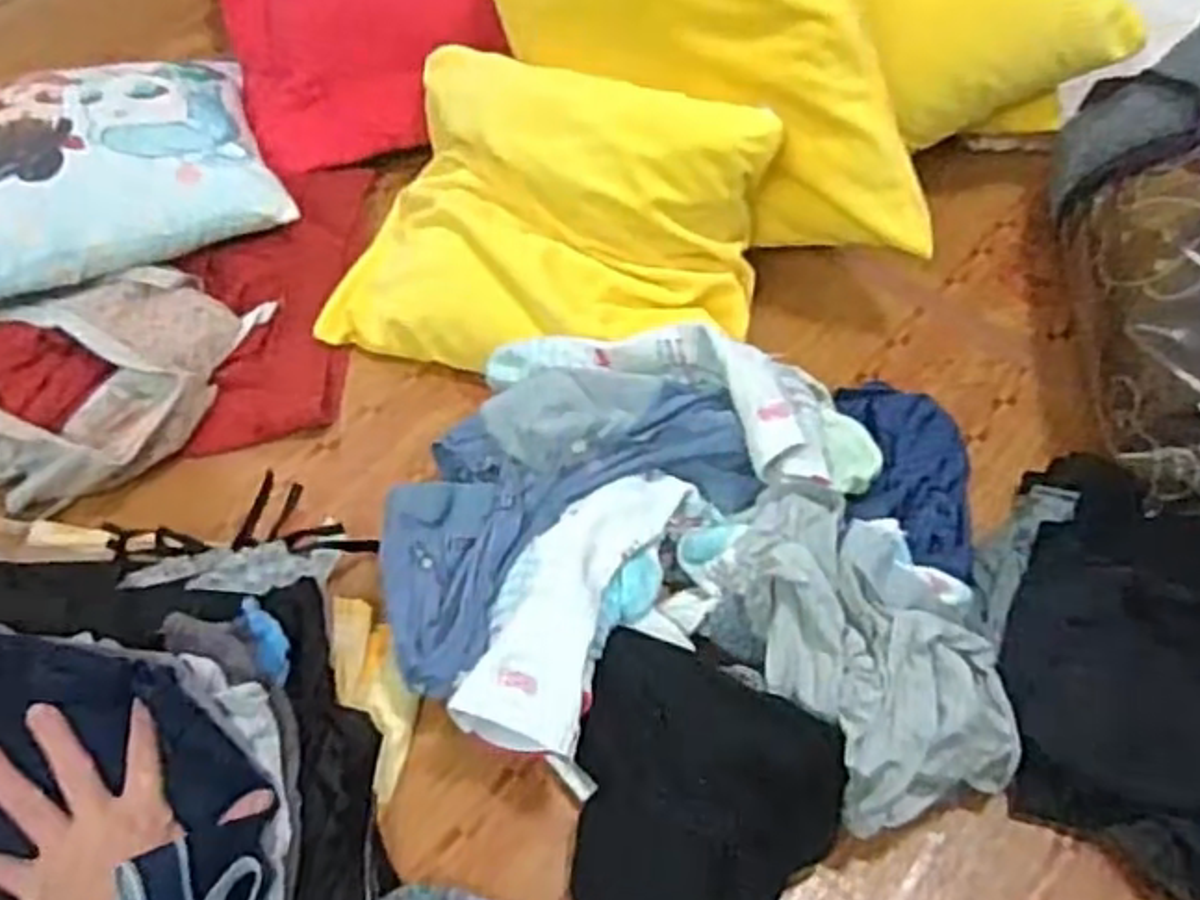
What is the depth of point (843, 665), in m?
0.638
